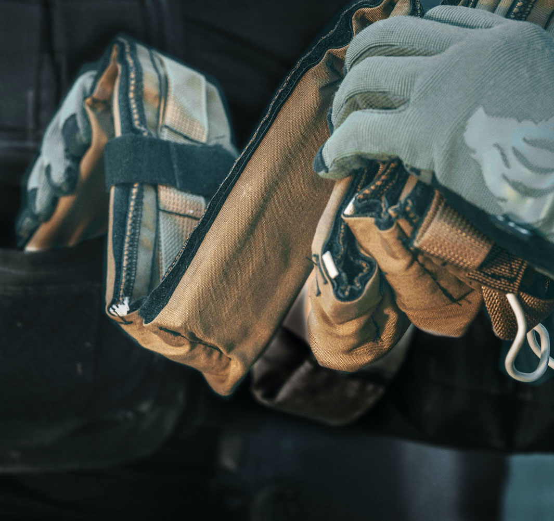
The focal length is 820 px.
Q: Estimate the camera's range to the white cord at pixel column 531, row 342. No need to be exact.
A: 43 cm
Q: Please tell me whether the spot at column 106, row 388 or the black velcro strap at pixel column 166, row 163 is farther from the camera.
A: the spot at column 106, row 388
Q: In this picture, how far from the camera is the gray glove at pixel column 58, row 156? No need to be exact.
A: 55 cm
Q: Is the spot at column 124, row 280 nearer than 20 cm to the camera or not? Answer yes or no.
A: no
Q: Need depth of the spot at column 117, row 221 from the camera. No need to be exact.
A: 48 cm
